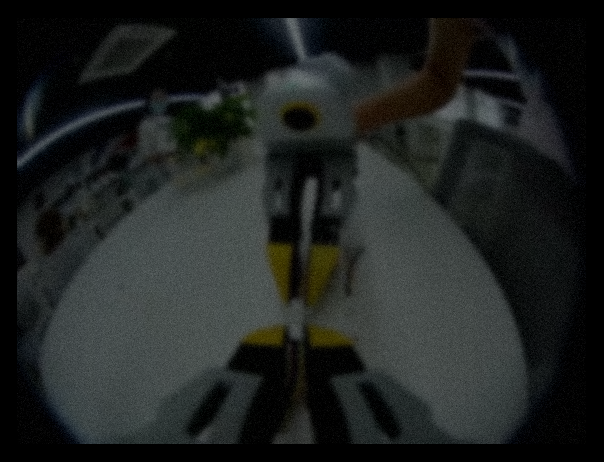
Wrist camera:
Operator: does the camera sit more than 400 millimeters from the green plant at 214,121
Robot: yes
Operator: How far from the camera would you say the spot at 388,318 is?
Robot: about 140 millimeters
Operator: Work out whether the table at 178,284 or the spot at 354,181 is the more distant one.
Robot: the spot at 354,181
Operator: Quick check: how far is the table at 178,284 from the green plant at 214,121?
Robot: about 560 millimeters
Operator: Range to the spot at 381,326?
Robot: about 136 millimeters
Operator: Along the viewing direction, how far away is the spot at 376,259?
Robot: about 198 millimeters
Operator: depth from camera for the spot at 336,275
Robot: about 192 millimeters
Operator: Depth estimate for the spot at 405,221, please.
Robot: about 240 millimeters
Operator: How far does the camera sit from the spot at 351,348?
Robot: about 77 millimeters
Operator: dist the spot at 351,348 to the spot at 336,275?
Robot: about 117 millimeters
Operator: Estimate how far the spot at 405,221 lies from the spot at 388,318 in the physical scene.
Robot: about 158 millimeters
